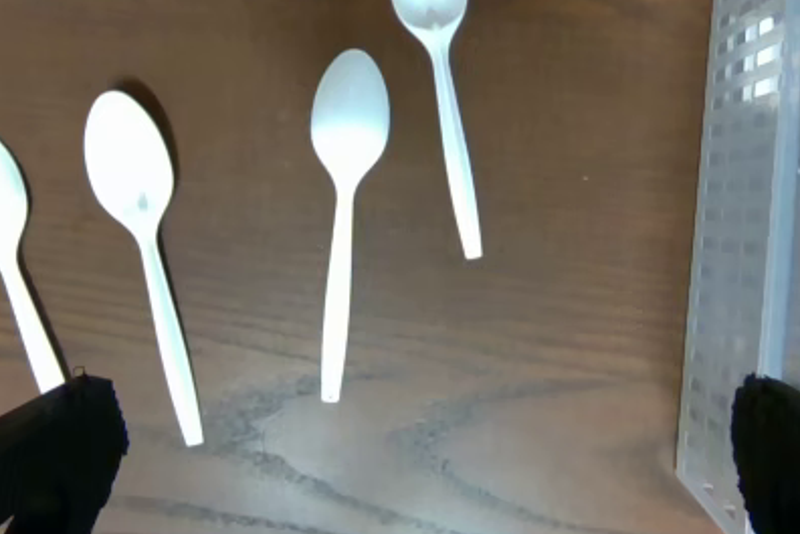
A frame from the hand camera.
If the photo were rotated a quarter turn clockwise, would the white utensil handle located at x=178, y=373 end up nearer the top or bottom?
top
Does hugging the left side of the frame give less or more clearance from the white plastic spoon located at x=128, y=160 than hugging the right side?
less
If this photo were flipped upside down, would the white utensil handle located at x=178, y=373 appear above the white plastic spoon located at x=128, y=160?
yes
